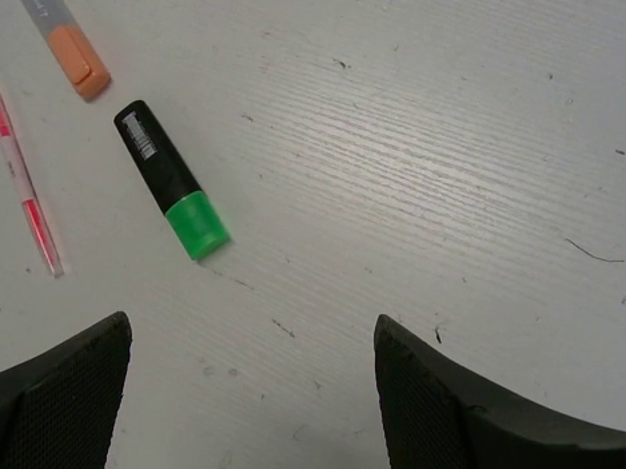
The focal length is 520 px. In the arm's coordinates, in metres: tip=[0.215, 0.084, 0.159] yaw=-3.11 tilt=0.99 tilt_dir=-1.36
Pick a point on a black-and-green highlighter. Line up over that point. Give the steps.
Black-and-green highlighter: at (170, 179)
Going straight down, the gripper lands at: (330, 317)
Gap right in the image ≈ -0.092 m
Gap up in the image ≈ 0.079 m
Image right, in the arm's axes = (cos(yaw), sin(yaw)) = (cos(-3.11), sin(-3.11)) = (-1.000, -0.032)
Image up, in the arm's axes = (-sin(yaw), cos(yaw)) = (0.032, -1.000)
Move = gap right · image right + gap up · image up = -0.092 · (-1.000, -0.032) + 0.079 · (0.032, -1.000) = (0.095, -0.076) m
Goal = tip + move = (0.215, 0.084) + (0.095, -0.076) = (0.310, 0.008) m
Length of the move = √(0.095² + (-0.076)²) = 0.122 m
Lined up to begin with (within 0.02 m)? 0.122 ≥ 0.02, so no
